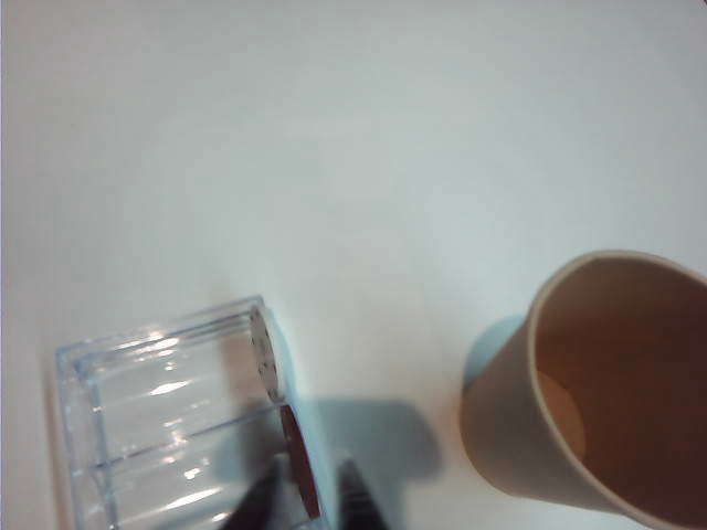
Would the gripper have to move left or right to meet the tan paper cup? right
What's the forward offset of the tan paper cup from the fingertips along the tool axis, in cm? Leave out the unit. 8.7
